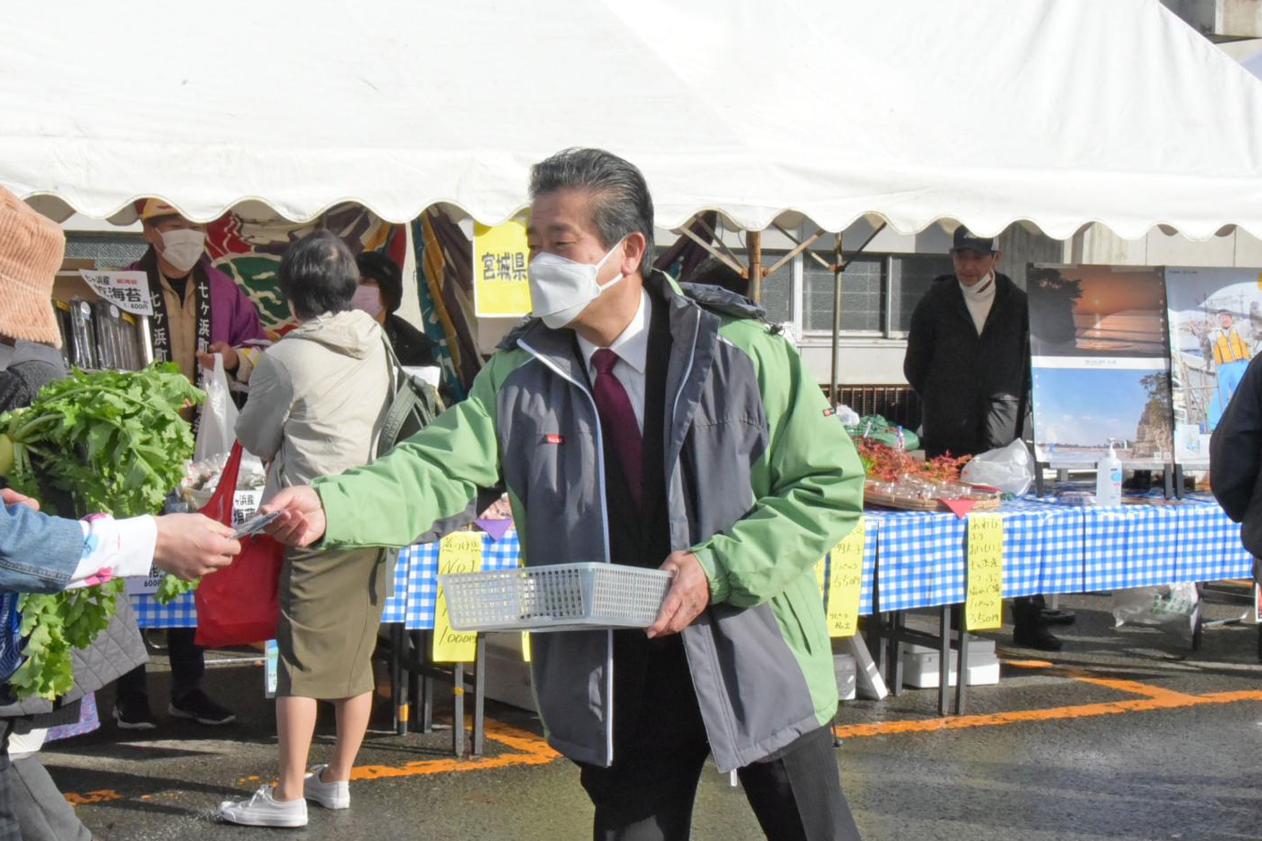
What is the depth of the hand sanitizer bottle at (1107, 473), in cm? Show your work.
Edge pixels: (1111, 446), (1108, 507)
Actual span ~ 28.0 cm
Span in pixels = sqrt((1111 - 1108)**2 + (507 - 446)**2) = 61 px
Focal length ~ 1680 px
Distance from the camera = focal length * actual span / span in pixels = 1680 * 28.0 / 61 = 771.1 cm
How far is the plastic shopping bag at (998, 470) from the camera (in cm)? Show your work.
Edge pixels: (960, 474), (1035, 474)
Actual span ~ 35.3 cm
Span in pixels = 1035 - 960 = 75 px
Distance from the camera = focal length * actual span / span in pixels = 1680 * 35.3 / 75 = 790.7 cm
